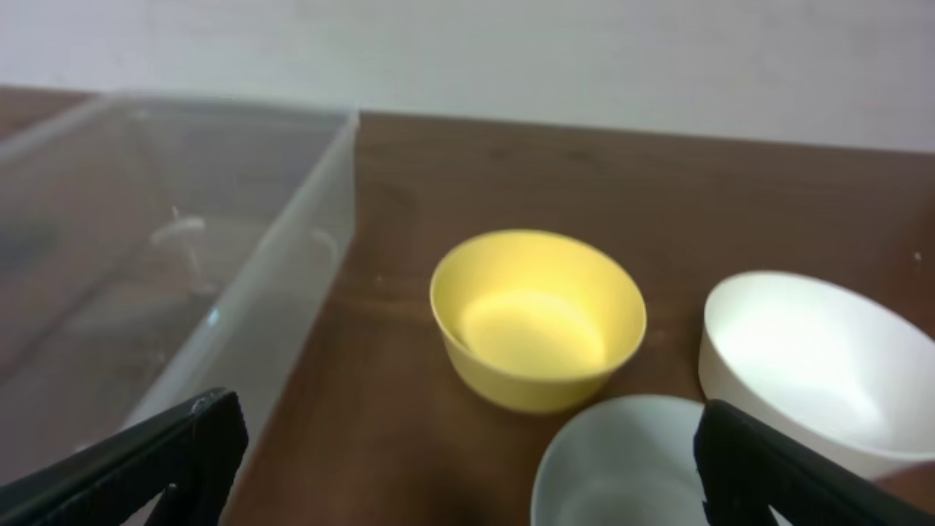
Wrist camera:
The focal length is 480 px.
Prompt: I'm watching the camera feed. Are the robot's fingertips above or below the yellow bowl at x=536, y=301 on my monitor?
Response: below

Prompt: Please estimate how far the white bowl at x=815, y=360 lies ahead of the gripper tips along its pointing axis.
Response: ~16.4 centimetres

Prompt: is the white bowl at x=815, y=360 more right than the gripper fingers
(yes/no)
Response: yes

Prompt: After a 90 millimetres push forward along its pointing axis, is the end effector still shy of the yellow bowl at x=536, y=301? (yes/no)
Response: yes

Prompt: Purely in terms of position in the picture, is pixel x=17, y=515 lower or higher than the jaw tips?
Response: lower

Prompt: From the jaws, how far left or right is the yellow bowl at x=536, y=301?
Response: 4.8 centimetres right

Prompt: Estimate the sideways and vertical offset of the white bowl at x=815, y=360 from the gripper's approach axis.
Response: 21.3 centimetres right, 10.2 centimetres down

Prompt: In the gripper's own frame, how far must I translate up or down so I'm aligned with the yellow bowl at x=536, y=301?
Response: 8.7 centimetres down

